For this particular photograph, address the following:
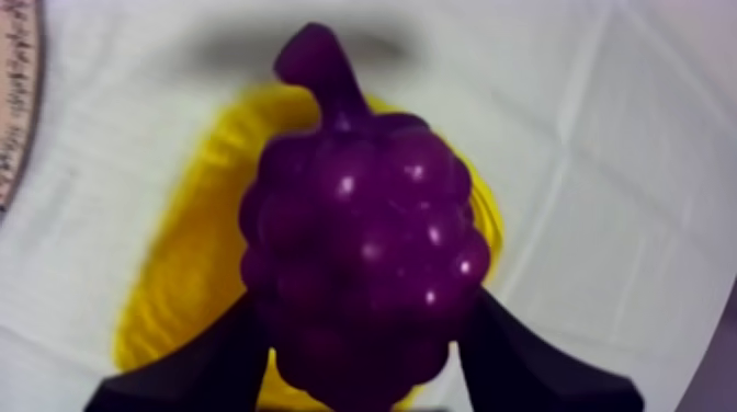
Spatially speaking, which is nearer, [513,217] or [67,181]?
[67,181]

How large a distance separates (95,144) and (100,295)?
0.115 meters

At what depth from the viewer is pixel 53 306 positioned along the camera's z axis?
260 mm

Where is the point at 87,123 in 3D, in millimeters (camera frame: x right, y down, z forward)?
(-212, -61, 251)

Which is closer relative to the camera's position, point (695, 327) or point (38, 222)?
point (38, 222)

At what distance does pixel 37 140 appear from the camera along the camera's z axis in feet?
0.787

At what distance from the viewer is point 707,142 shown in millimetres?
424

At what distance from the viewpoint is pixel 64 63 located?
23.8 centimetres

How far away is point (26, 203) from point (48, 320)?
0.096m

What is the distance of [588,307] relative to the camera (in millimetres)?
400

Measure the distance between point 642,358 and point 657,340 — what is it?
0.110 feet

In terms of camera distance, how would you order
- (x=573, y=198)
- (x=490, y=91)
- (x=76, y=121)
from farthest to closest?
(x=573, y=198)
(x=490, y=91)
(x=76, y=121)

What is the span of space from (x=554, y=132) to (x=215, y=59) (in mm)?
285

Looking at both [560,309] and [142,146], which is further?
[560,309]

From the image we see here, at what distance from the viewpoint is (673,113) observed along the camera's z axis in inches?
15.63

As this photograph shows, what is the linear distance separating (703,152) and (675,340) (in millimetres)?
260

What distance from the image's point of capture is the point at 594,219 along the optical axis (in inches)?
15.06

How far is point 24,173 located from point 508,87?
1.296 ft

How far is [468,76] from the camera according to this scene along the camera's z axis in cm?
32.3

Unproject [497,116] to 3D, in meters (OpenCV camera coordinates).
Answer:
(0.096, -0.075, 0.335)

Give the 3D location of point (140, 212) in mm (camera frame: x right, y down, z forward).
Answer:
(-172, 3, 272)

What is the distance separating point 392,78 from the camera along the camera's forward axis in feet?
1.006

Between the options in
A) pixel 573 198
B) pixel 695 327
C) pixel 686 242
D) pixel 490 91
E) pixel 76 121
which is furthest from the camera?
pixel 695 327
